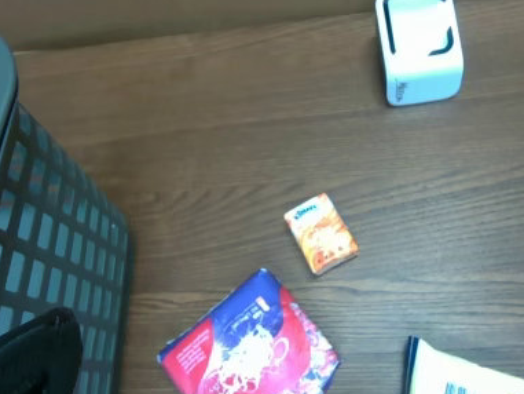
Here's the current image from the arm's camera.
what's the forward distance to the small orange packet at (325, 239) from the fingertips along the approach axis About 32.2 cm, forward only.
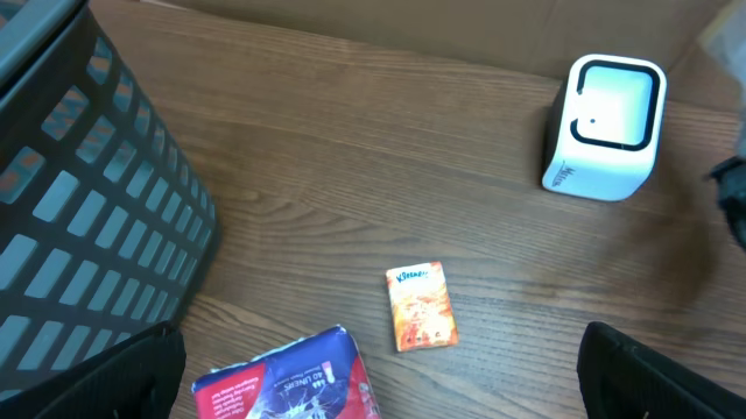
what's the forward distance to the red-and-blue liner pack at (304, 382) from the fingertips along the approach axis About 13.3 cm, forward only.
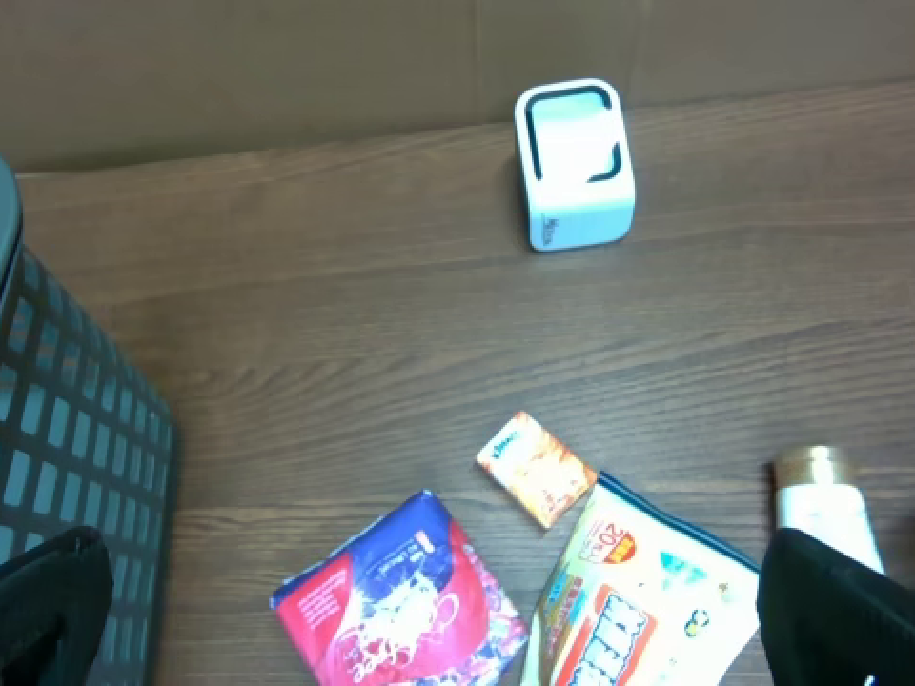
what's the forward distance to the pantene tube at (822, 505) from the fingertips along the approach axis About 25.3 cm, forward only.
